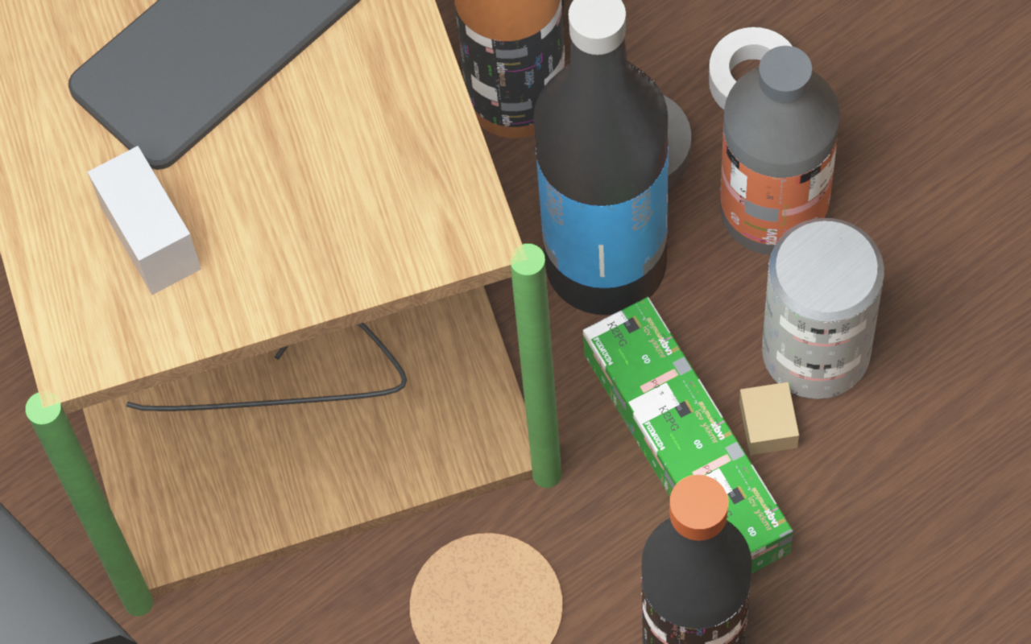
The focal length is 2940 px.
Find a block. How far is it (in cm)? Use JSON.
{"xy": [145, 220], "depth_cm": 146.8}
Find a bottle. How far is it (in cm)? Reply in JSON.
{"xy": [777, 149], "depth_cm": 170.5}
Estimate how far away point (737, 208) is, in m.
1.79
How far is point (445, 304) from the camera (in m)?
1.80
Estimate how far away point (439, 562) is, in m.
1.74
